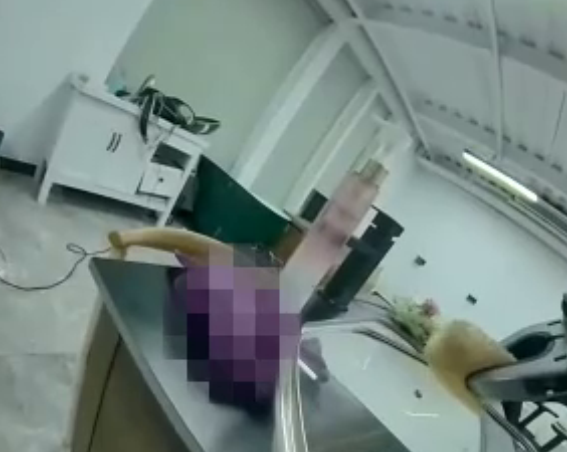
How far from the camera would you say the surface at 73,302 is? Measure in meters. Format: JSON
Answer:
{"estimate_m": 1.23}
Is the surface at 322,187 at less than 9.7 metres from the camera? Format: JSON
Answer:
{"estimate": true}
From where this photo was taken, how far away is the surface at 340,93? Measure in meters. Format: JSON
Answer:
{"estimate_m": 3.94}
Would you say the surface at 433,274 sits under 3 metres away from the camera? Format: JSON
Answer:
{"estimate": false}
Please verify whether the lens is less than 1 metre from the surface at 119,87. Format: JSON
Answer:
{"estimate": false}
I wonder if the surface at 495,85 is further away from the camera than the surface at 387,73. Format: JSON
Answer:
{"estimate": false}
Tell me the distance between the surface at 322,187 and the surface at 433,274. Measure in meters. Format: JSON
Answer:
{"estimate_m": 2.29}
